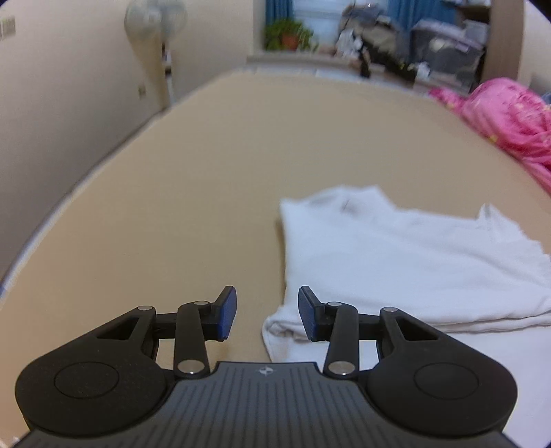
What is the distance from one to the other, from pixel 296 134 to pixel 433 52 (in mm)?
1886

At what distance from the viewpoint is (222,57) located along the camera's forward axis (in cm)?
158.9

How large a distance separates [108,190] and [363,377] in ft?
1.520

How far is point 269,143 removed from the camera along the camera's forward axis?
0.502 metres

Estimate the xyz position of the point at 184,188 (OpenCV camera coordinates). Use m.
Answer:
(-0.136, -0.064, 0.384)

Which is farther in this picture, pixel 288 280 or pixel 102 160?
pixel 102 160

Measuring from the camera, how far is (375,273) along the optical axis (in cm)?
23.6

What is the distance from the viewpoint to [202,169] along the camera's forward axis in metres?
0.427

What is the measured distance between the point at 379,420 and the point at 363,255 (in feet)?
0.727

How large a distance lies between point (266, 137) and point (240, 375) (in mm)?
524

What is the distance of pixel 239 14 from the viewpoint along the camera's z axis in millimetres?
1352

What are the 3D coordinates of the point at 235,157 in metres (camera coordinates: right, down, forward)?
(-0.064, -0.131, 0.457)

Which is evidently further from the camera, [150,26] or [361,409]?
[150,26]

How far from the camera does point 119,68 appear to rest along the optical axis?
1253mm

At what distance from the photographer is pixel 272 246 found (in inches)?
11.80

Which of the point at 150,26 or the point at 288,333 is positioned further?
the point at 150,26

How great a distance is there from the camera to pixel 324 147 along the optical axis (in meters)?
0.503

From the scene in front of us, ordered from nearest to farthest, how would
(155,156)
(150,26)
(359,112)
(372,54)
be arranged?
(155,156)
(359,112)
(150,26)
(372,54)

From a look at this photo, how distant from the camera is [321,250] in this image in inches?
10.66

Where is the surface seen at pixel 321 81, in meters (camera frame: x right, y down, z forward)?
(0.233, -0.674, 1.021)

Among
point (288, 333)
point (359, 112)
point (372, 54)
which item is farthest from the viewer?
point (372, 54)

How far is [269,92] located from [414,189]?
25.24 inches

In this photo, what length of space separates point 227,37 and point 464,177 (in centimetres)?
180.6
